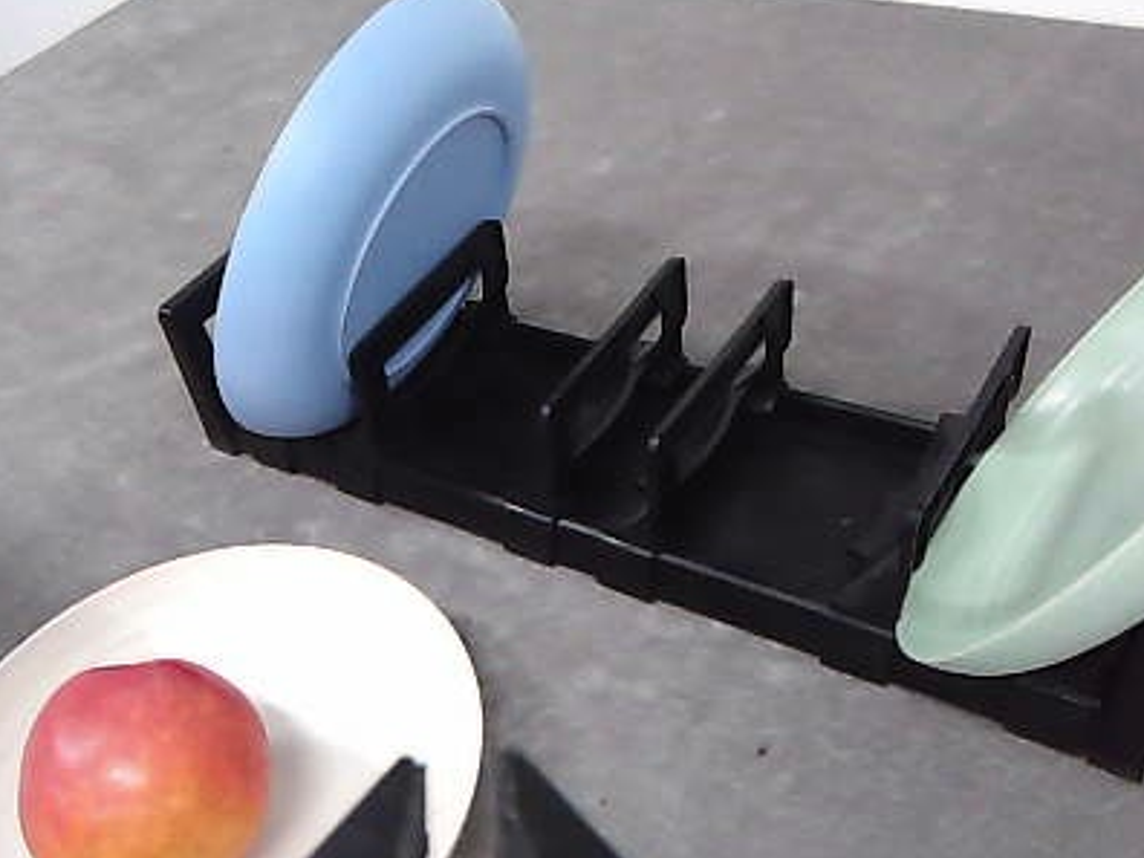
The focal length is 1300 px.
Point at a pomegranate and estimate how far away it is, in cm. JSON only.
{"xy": [145, 778], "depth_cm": 39.7}
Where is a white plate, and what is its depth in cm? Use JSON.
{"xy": [348, 668], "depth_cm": 48.3}
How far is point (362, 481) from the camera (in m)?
0.556
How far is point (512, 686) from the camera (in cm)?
47.6
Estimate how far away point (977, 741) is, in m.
0.426
